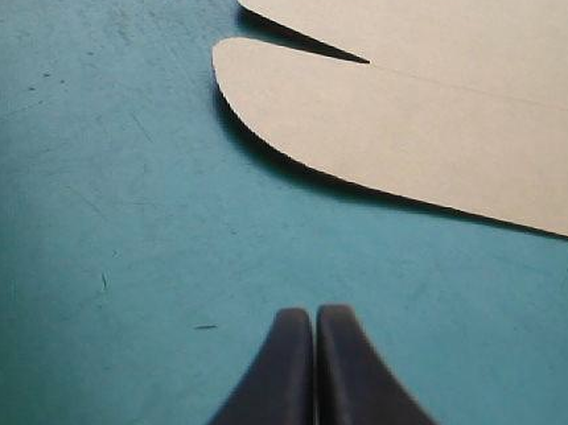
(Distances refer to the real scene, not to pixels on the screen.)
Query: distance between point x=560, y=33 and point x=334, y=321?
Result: 40.9 cm
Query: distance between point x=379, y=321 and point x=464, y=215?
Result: 8.1 cm
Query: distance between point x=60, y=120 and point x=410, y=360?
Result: 22.3 cm
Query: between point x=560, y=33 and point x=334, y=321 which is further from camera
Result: point x=560, y=33
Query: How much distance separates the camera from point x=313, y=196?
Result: 33.8 cm
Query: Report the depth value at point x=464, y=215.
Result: 33.7 cm
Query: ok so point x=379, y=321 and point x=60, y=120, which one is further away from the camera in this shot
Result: point x=60, y=120
